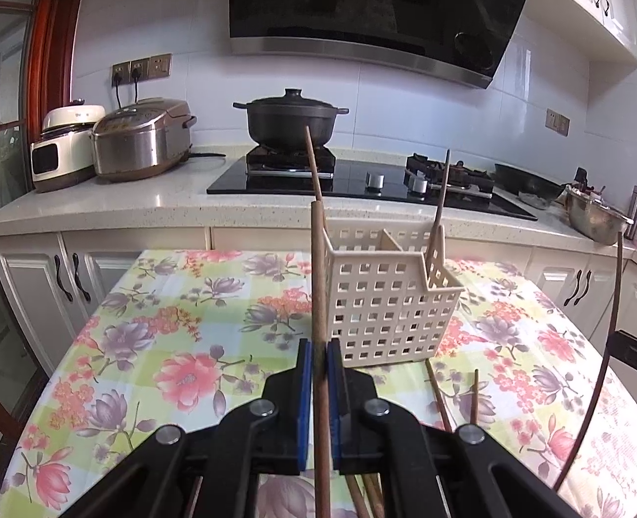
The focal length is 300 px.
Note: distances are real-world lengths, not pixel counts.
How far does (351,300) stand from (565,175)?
1.552 metres

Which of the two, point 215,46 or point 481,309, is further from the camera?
point 215,46

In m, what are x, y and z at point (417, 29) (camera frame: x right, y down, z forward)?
(0.307, -0.723, 0.720)

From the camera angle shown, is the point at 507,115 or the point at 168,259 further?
the point at 507,115

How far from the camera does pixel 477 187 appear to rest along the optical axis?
0.769 metres

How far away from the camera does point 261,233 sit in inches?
21.68

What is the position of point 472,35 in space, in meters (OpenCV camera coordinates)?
(0.498, -0.740, 0.702)

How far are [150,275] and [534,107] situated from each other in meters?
1.517

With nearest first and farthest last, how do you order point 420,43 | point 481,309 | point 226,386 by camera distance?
point 226,386
point 481,309
point 420,43

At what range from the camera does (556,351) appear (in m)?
0.351

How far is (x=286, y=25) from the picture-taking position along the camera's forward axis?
2.371 ft

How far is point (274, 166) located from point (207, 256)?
0.291m

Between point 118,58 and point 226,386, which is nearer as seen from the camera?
point 226,386

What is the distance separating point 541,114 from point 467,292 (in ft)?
3.769

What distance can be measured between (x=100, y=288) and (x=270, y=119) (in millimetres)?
567

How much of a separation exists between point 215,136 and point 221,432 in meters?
1.104

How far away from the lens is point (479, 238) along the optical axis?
0.573 m

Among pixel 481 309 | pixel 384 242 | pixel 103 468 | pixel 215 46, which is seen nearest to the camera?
pixel 103 468

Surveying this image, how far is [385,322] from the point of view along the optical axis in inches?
11.61

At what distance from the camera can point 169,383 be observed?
0.279 meters

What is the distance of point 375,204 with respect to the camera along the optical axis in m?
0.574

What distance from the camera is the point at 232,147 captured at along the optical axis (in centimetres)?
100.8

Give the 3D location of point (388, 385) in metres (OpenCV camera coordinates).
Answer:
(0.076, 0.137, 0.306)
